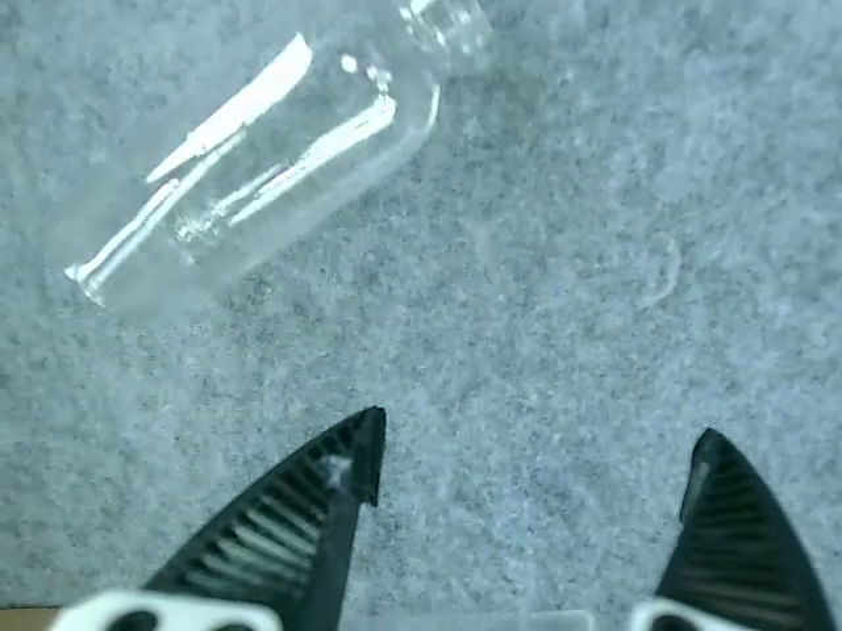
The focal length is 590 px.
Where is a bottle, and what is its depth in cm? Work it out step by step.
Pixel: (246, 164)
Opposite edges: (221, 69), (327, 215)
Span in the image = sqrt((327 - 221)^2 + (215 - 69)^2) = 180 px
True span ≈ 4.8 cm
Depth = focal length * true span / span in the image = 590 * 4.8 / 180 = 15.7 cm
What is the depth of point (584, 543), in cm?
17.3
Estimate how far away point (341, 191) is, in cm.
16.2
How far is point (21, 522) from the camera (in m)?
0.227
